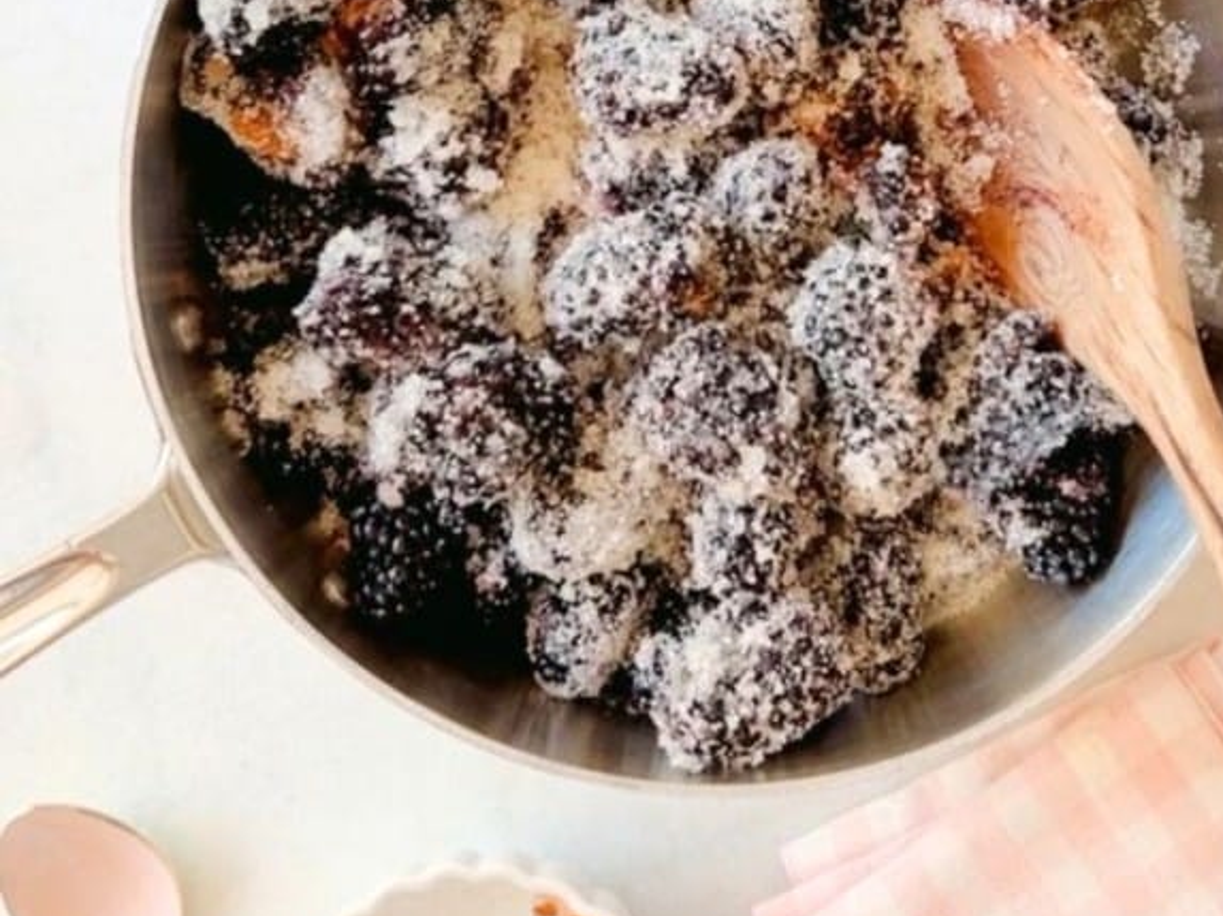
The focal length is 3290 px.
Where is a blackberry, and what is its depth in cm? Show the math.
Location: (743, 680)
Edge pixels: (649, 716), (844, 643)
Size in the image = √((844 - 649)² + (716 - 643)²) = 208 px
Physical size ≈ 3.5 cm
Depth = focal length · physical size / size in the image = 3290 · 3.5 / 208 = 55.4 cm
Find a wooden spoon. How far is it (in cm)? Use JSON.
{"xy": [1125, 312], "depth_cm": 56.2}
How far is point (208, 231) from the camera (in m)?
0.584
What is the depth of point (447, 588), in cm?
57.4
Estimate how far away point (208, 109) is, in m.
0.572
